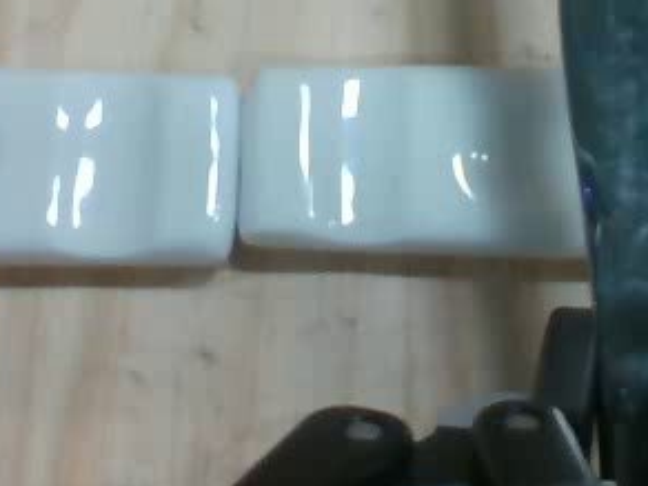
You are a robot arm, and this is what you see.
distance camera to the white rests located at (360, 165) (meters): 0.227
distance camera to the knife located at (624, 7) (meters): 0.169
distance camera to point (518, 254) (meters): 0.226
